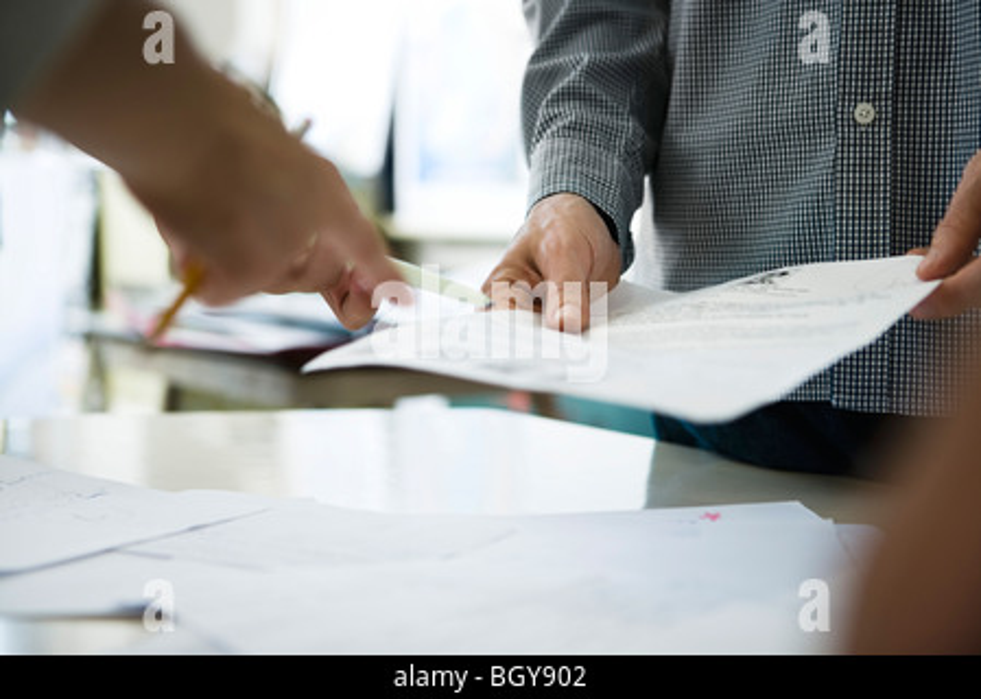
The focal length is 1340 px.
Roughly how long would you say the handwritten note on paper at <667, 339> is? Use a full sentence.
The real-world length of the handwritten note on paper at <667, 339> comes to approximately 35.0 centimeters.
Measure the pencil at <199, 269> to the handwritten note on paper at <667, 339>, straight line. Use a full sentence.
distance from the pencil at <199, 269> to the handwritten note on paper at <667, 339> is roughly 26.4 centimeters
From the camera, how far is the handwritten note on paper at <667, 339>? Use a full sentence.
The depth of the handwritten note on paper at <667, 339> is 76.5 centimeters.
